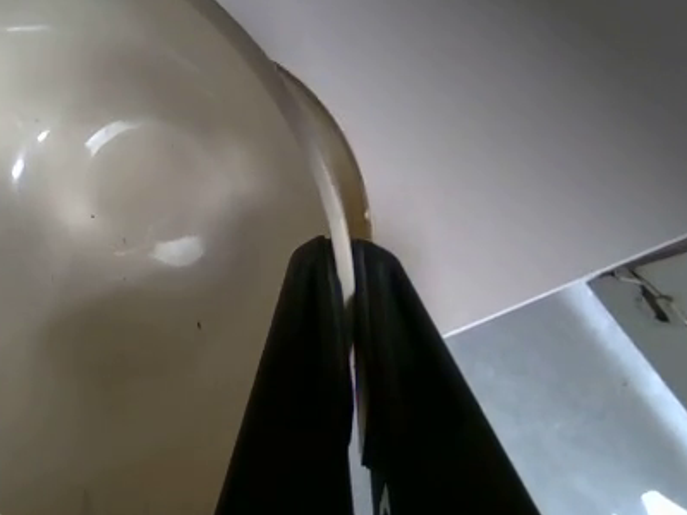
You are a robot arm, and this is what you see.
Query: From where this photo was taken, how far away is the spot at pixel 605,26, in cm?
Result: The spot at pixel 605,26 sits about 17.0 cm away.
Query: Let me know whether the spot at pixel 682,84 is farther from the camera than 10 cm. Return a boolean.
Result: True
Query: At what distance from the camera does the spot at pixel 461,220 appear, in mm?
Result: Somewhere near 175 mm.
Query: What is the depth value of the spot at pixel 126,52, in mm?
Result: Roughly 138 mm from the viewpoint.
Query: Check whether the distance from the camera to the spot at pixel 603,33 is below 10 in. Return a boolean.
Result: True
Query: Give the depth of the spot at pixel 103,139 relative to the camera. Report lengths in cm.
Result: 15.7 cm from the camera.
